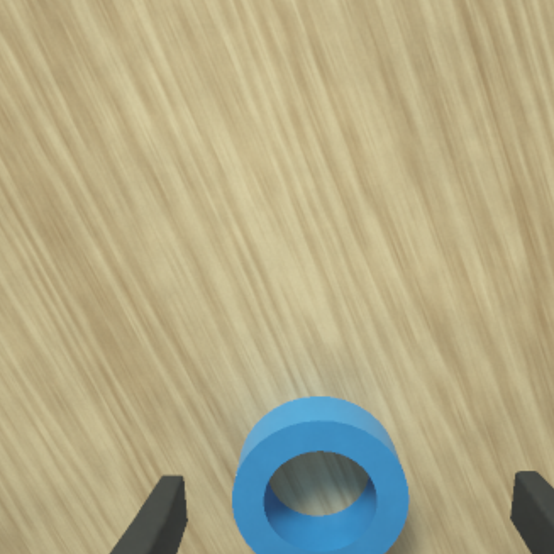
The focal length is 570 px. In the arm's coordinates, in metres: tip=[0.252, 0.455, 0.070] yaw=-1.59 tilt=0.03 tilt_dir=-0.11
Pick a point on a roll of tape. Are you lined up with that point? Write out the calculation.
Roll of tape: at (321, 534)
Where the gripper would land: (337, 431)
Gap right in the picture ≈ -0.005 m
Gap up in the picture ≈ -0.029 m
Picture right, in the arm's axes = (cos(yaw), sin(yaw)) = (cos(-1.59), sin(-1.59)) = (-0.019, -1.000)
Picture up, in the arm's axes = (-sin(yaw), cos(yaw)) = (1.000, -0.019)
Move = gap right × picture right + gap up × picture up = -0.005 × (-0.019, -1.000) + (-0.029) × (1.000, -0.019) = (-0.029, 0.006) m
Target = tip + move = (0.252, 0.455) + (-0.029, 0.006) = (0.223, 0.461) m
Length of the move = √((-0.029)² + 0.006²) = 0.030 m
Lined up (within 0.02 m)? 0.030 ≥ 0.02, so no
